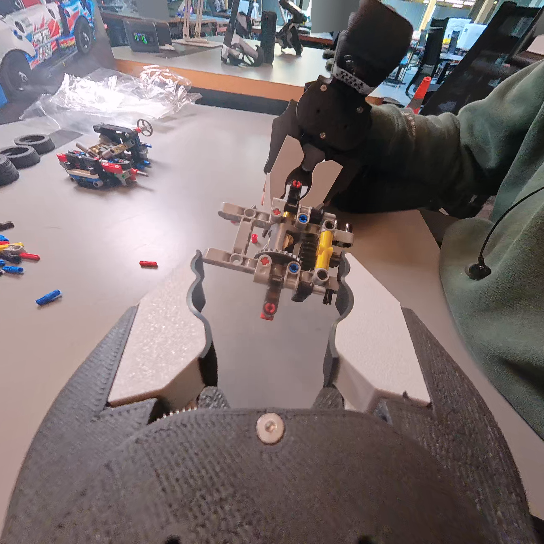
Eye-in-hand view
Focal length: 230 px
how far is it point 513,152 to point 174,427
a: 10.6 cm
b: 26.5 cm
c: 16.7 cm
d: 41.9 cm
-> d
nearer the camera? point 509,362 or point 445,65
a: point 445,65
b: point 509,362
-> b
I need to know which is nearer the camera, point 200,100 or point 267,277.
a: point 267,277
b: point 200,100
-> a
Which one is less deep in the scene, point 174,427 or point 513,152?
a: point 174,427
b: point 513,152
-> a
Point 406,282 is how far from the camera?
a: 12.4 cm
b: 46.0 cm
c: 23.9 cm
d: 88.5 cm
-> c
